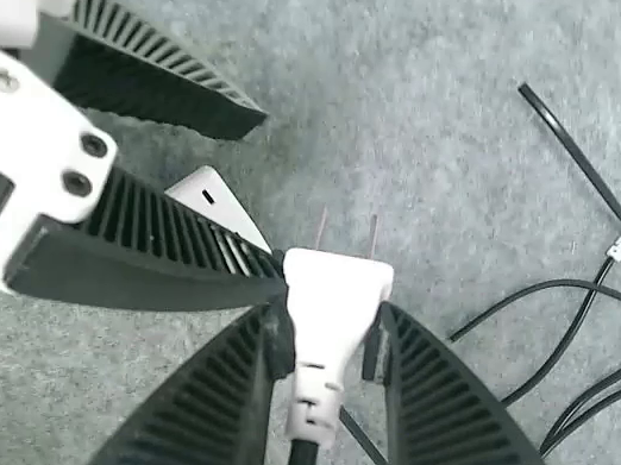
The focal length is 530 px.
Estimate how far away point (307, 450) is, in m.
0.106
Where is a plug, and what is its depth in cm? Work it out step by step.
Location: (333, 290)
Opposite edges: (308, 440), (341, 255)
Size in the image = √((341 − 308)² + (440 − 255)²) = 188 px
Real size ≈ 4.0 cm
Depth = focal length × real size / size in the image = 530 × 4.0 / 188 = 11.3 cm
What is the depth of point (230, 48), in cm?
23.8
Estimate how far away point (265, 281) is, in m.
0.122
